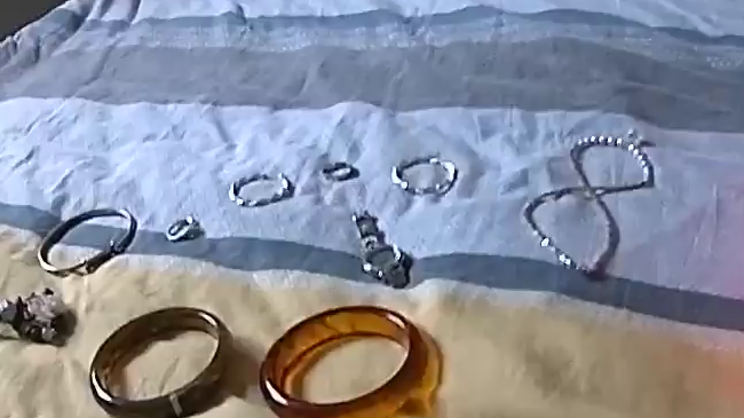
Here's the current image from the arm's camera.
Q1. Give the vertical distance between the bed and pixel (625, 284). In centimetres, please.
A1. It's 0.0 centimetres up.

